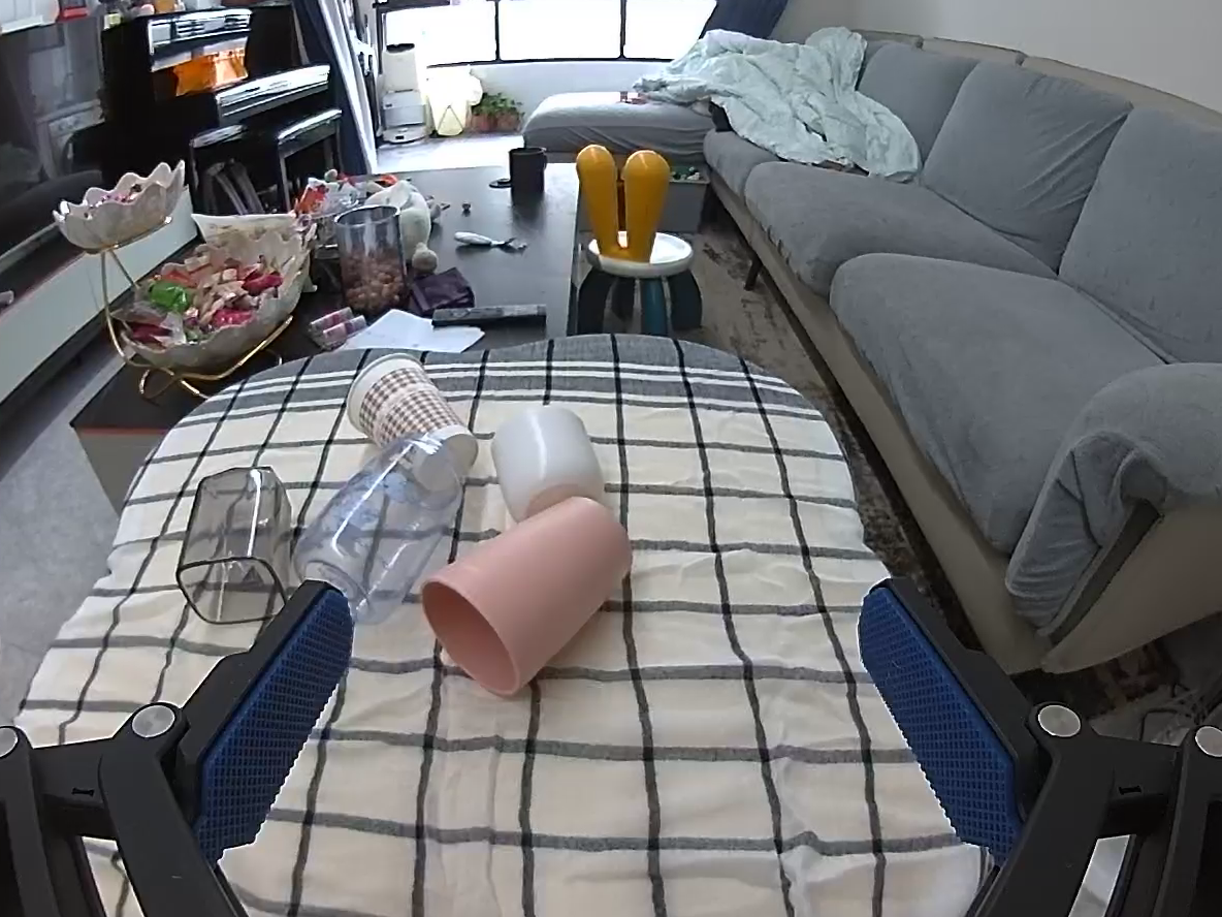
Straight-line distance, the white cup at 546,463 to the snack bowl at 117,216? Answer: 0.614 meters
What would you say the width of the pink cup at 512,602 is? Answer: 0.065 meters
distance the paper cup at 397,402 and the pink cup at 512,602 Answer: 0.203 meters
